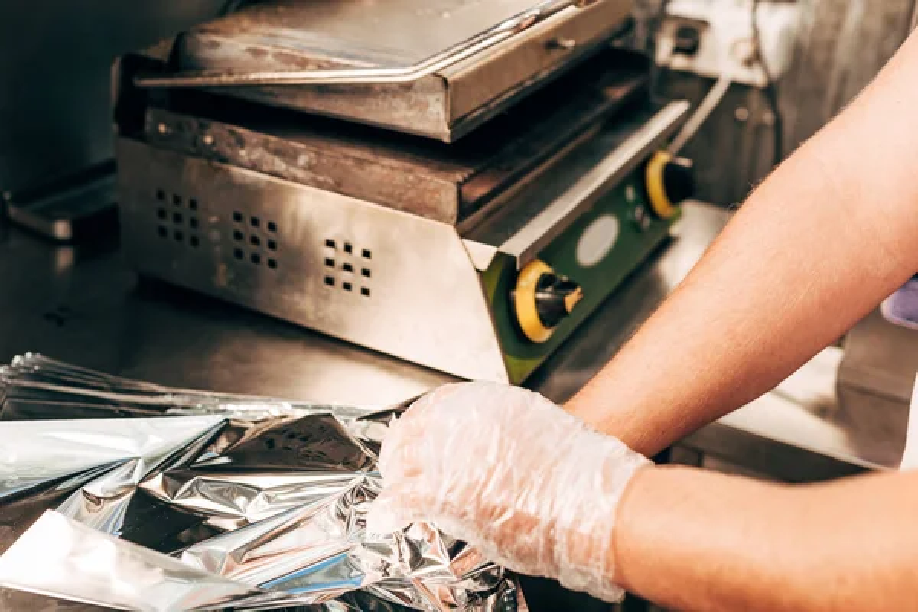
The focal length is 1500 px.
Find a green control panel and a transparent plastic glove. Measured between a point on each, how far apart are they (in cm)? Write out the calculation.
Green control panel: pixel (580, 265), depth ≈ 133.6 cm
Transparent plastic glove: pixel (508, 481), depth ≈ 97.0 cm
Difference in the image plane ≈ 16.7 cm
Depth difference = 133.6 - 97.0 = 36.6 cm
Straight-line distance = sqrt(difference in the image plane^2 + depth difference^2) = sqrt(16.7^2 + 36.6^2) = 40.2 cm
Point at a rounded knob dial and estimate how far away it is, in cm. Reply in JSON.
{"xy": [543, 300], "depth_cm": 123.5}
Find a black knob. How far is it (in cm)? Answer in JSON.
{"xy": [556, 299], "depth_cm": 123.2}
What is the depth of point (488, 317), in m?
1.213
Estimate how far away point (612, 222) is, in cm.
138.1
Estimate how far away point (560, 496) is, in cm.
95.4
